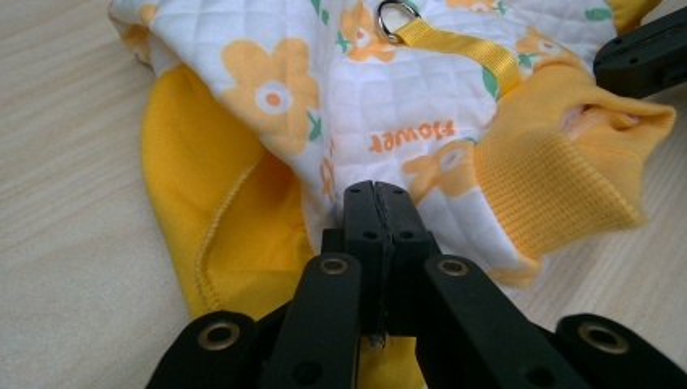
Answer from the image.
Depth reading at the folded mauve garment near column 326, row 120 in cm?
not in this picture
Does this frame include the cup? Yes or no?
no
